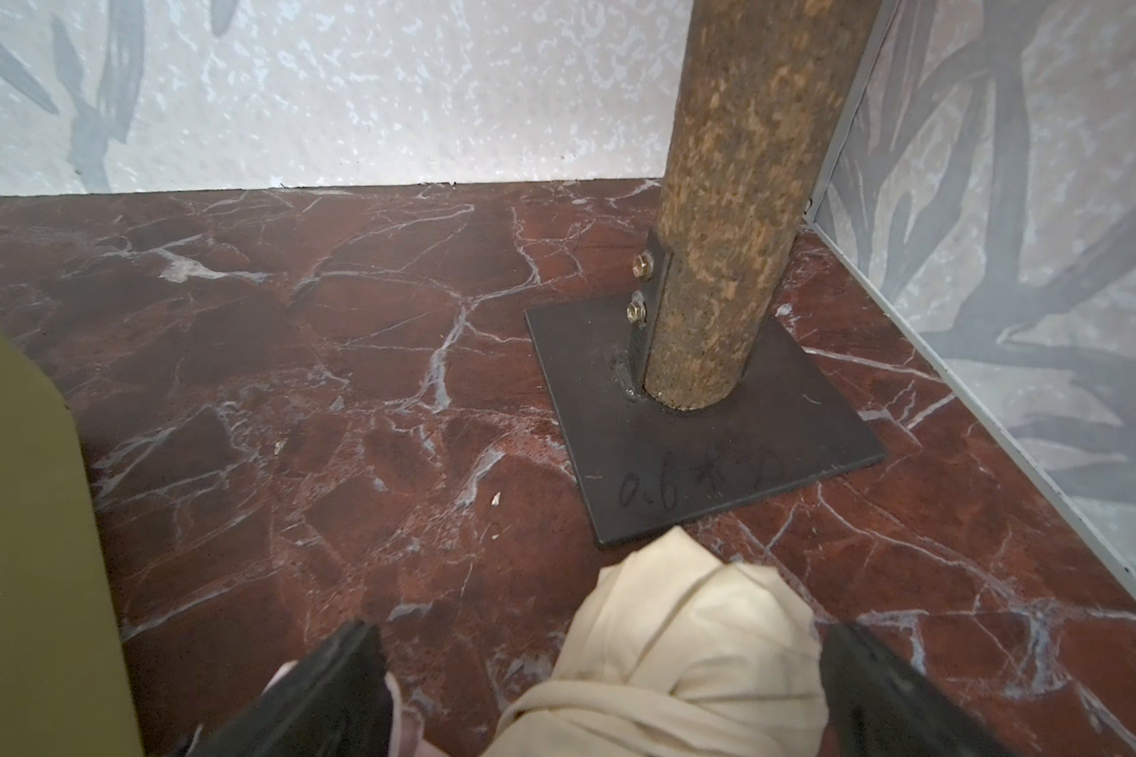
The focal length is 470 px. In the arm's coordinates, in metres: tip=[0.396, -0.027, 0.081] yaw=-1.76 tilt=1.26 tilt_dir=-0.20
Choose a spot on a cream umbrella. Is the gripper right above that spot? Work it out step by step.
Cream umbrella: pixel (686, 659)
Going straight down, the gripper lands at: (600, 674)
Offset right in the image ≈ 0.020 m
Offset up in the image ≈ 0.002 m
Image right, in the arm's axes = (cos(yaw), sin(yaw)) = (cos(-1.76), sin(-1.76)) = (-0.188, -0.982)
Image up, in the arm's axes = (-sin(yaw), cos(yaw)) = (0.982, -0.188)
Move = offset right × image right + offset up × image up = 0.020 × (-0.188, -0.982) + 0.002 × (0.982, -0.188) = (-0.002, -0.020) m
Target = tip + move = (0.396, -0.027) + (-0.002, -0.020) = (0.394, -0.047) m
Length of the move = √((-0.002)² + (-0.020)²) = 0.02010 m
Lined up (within 0.02 m)? 0.02010 ≥ 0.02, so no
